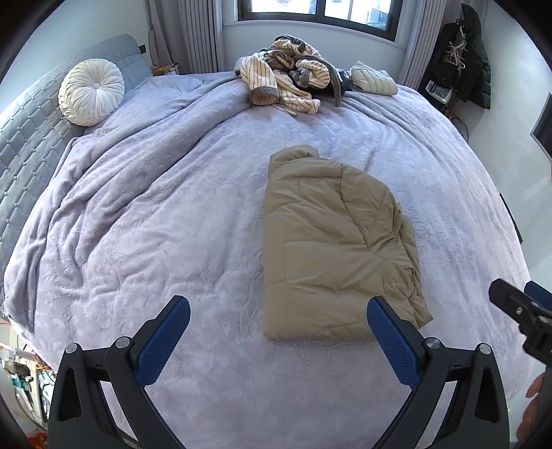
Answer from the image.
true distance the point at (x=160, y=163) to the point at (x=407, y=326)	63.8 cm
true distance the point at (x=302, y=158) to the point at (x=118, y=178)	48.9 cm
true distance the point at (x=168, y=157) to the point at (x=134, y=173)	11.3 cm
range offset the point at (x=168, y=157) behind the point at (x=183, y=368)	24.3 cm
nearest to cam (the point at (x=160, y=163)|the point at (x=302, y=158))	the point at (x=302, y=158)
